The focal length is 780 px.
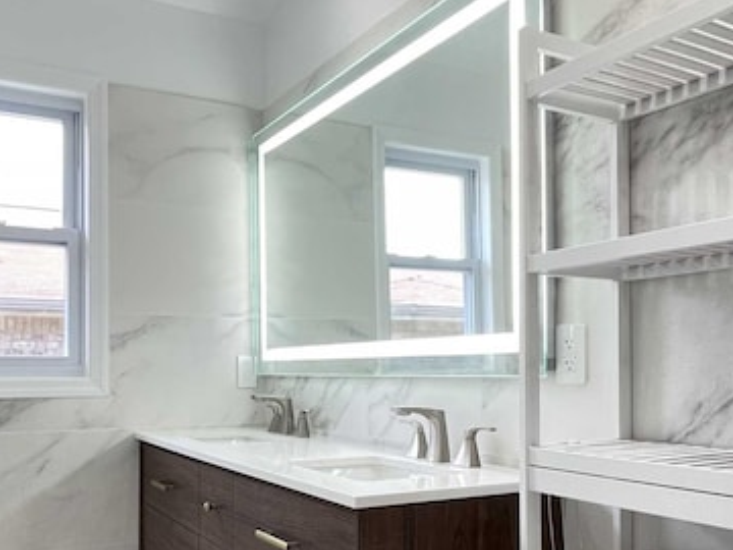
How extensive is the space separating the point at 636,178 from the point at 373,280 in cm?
93

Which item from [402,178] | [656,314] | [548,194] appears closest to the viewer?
[656,314]

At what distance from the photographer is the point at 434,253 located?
2.04m

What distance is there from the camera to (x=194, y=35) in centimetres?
293

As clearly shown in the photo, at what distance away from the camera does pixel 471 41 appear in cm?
194

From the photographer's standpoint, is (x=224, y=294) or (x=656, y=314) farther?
(x=224, y=294)

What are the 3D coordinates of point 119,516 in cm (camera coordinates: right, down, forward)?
(-85, 83, 260)

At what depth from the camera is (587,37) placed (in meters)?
1.65

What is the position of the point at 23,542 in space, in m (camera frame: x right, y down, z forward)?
(-1.11, 0.87, 2.44)

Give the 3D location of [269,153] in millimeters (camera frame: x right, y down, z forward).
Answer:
(-353, -433, 2903)

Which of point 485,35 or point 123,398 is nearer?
point 485,35

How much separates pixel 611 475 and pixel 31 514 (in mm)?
2029

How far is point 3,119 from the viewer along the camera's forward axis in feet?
8.88

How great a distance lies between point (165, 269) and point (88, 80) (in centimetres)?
68

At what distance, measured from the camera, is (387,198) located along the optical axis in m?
2.24

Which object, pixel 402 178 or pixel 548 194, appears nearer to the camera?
pixel 548 194

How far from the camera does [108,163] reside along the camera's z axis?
2720mm

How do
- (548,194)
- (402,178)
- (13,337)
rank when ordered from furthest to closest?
(13,337) > (402,178) > (548,194)

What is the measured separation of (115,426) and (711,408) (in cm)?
197

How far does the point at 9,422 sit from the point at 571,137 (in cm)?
192

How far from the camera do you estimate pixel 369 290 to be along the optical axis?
2.30 meters

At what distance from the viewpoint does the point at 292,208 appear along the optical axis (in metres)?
2.72

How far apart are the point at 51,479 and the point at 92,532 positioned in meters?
0.23
